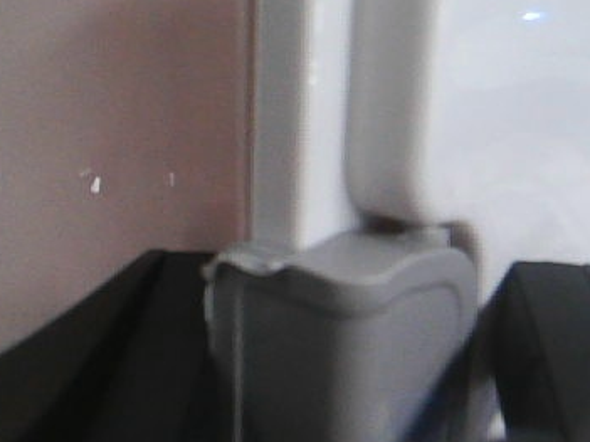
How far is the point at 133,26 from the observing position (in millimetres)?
102

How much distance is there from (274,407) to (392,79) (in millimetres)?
40

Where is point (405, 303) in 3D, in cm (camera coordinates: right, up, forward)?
(1.3, -0.9, 9.6)

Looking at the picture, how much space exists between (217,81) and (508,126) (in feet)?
0.137

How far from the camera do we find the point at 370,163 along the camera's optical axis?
0.321 feet

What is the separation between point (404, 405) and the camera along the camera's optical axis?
102 mm

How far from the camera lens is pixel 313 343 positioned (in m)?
0.094

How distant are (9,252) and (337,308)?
2.84 inches

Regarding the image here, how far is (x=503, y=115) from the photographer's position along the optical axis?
0.362 feet

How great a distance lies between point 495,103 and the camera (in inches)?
4.22

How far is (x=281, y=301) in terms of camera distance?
0.095 m

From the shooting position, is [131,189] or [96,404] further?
[131,189]

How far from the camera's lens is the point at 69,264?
0.131 metres

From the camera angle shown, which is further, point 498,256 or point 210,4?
point 498,256

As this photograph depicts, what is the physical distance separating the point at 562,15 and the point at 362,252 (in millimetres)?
48

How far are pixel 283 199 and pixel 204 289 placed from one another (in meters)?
0.016

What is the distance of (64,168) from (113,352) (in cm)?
3.9

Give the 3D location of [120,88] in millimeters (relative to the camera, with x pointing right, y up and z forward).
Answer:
(-22, 17, 107)

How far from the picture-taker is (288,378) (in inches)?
3.82

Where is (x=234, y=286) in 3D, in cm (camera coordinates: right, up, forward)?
(-0.7, -0.7, 9.8)
